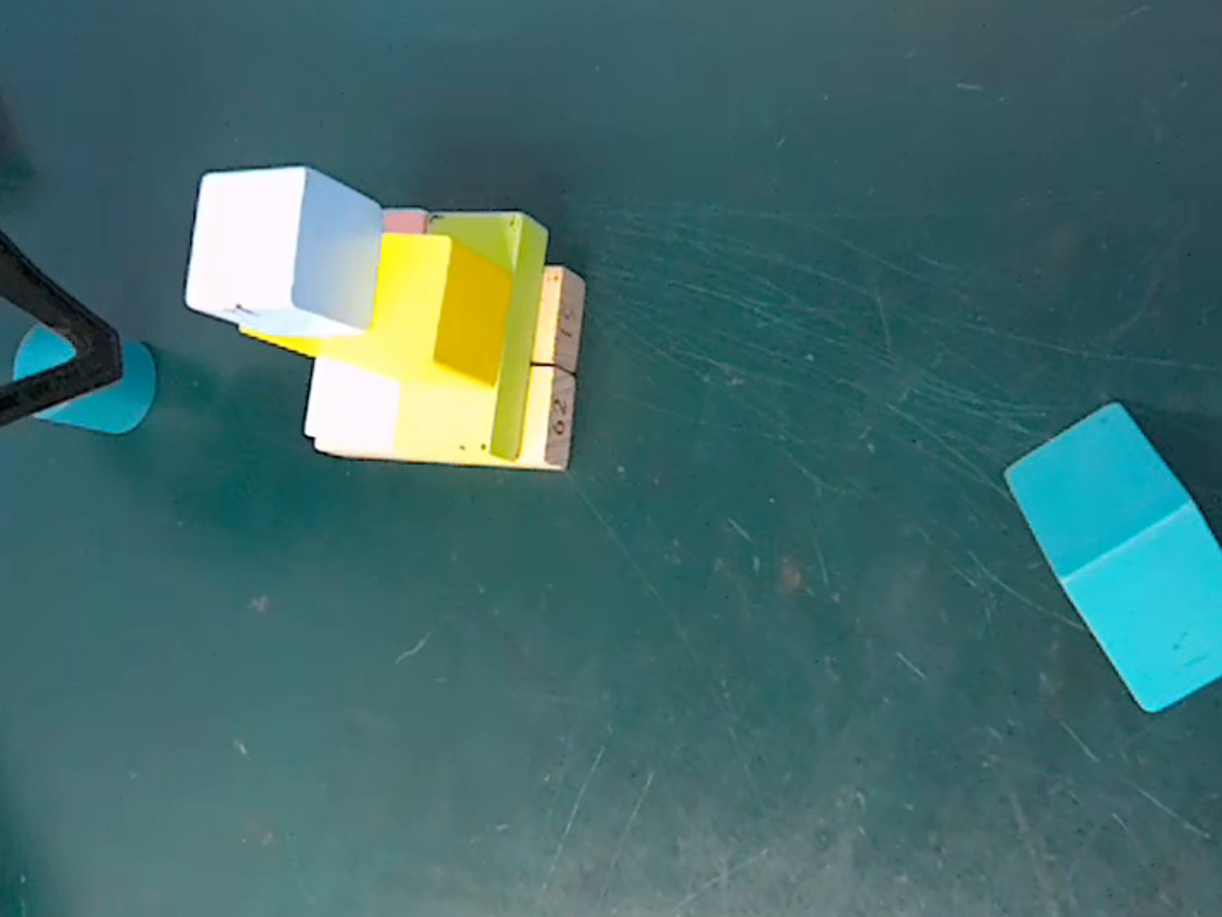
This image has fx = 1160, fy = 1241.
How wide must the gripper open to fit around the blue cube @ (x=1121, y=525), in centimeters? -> 2.9cm
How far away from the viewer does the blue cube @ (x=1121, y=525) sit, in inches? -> 9.3in
